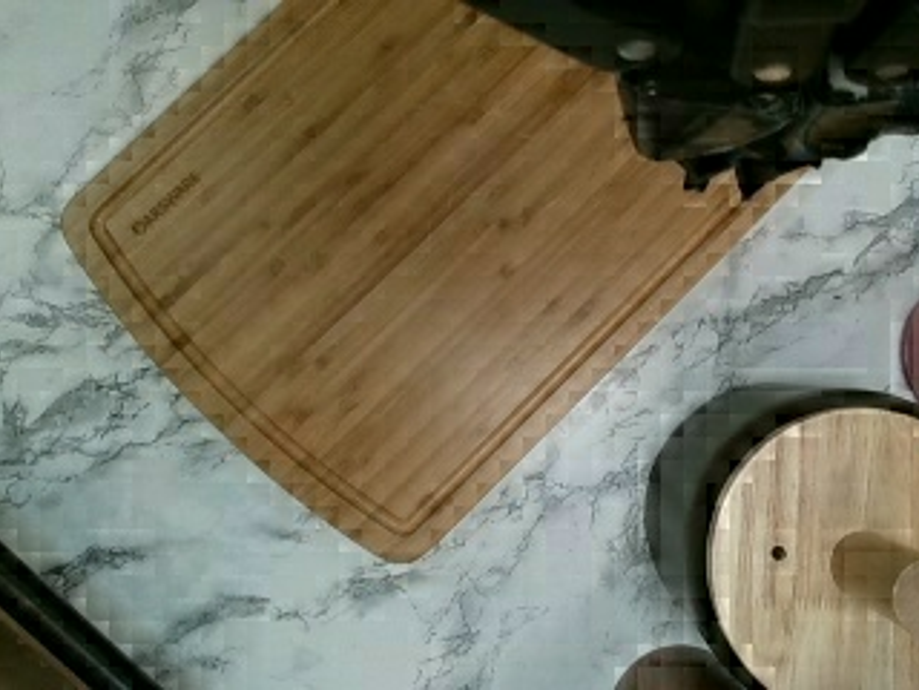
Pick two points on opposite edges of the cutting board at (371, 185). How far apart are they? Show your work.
Real size ~ 29.4 cm
Edge pixels: (233, 49), (581, 392)
Size in the image = sqrt((581 - 233)**2 + (392 - 49)**2) = 489 px
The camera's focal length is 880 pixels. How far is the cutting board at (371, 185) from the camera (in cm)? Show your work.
Distance from the camera = focal length * real size / size in the image = 880 * 29.4 / 489 = 52.9 cm
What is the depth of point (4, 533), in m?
0.522
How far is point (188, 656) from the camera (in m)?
0.529
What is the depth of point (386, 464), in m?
0.530
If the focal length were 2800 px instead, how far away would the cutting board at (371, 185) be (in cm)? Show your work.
Distance from the camera = focal length * real size / size in the image = 2800 * 29.4 / 489 = 168.3 cm
